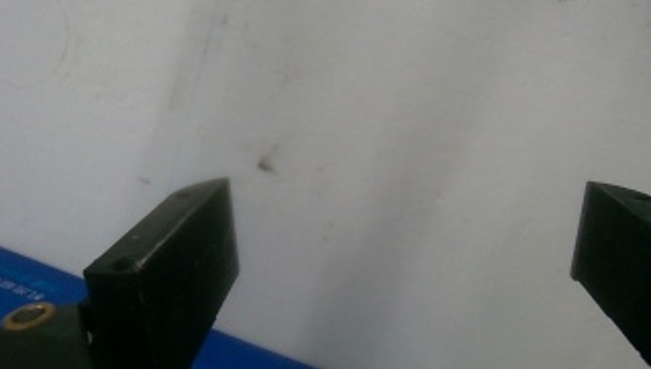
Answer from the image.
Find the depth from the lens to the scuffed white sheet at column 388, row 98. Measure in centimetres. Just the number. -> 19.0
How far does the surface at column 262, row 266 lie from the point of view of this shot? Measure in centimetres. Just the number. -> 21.0
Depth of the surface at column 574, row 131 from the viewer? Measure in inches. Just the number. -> 7.1
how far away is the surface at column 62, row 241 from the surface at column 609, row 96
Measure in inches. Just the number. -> 10.2
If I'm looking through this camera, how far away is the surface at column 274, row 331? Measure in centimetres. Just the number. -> 21.4
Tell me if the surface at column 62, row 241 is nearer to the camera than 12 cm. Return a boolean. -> False
